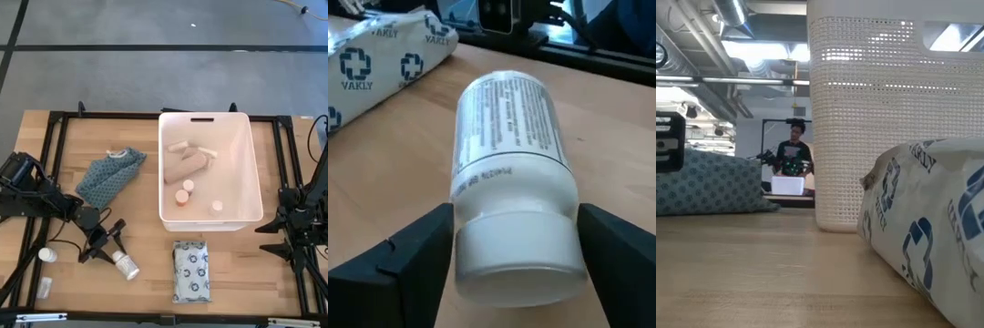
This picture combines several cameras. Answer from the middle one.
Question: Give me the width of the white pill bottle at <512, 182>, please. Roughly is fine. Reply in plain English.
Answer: 2 in wide.

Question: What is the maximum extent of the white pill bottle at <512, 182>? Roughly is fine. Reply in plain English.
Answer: Probably 4 in.

